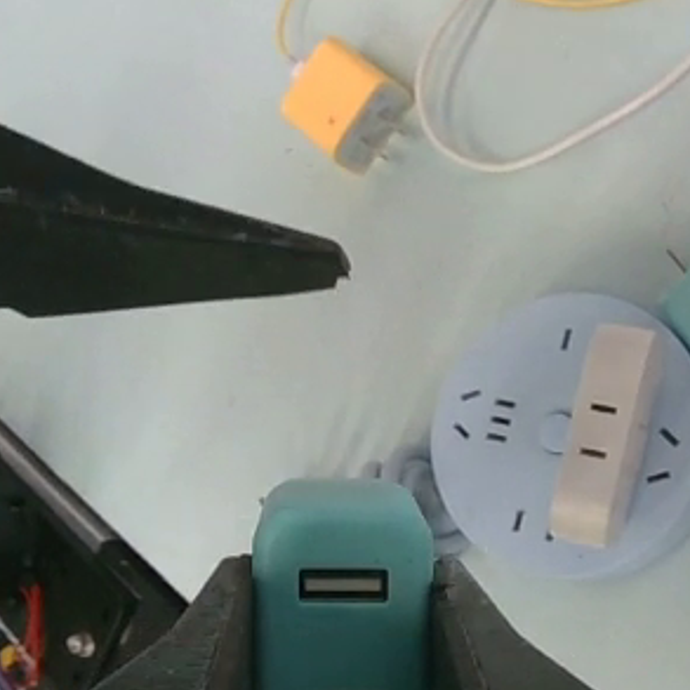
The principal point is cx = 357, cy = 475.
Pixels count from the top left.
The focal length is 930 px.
position of the yellow charger wrt camera, x right, y down, z forward, units cm? Answer: -0.6, -15.8, 39.1
Give the 3D coordinates of the white adapter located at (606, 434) relative to the camera origin, in cm, with the axis convention x right, y down, z forward. Answer: 6.9, -1.1, 25.3
